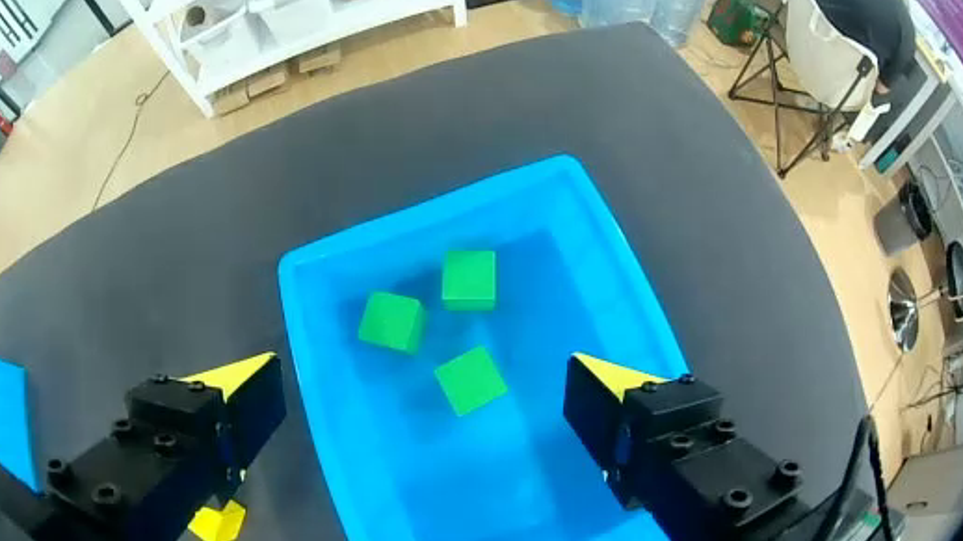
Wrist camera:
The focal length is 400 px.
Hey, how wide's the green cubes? 34 mm
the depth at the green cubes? 214 mm
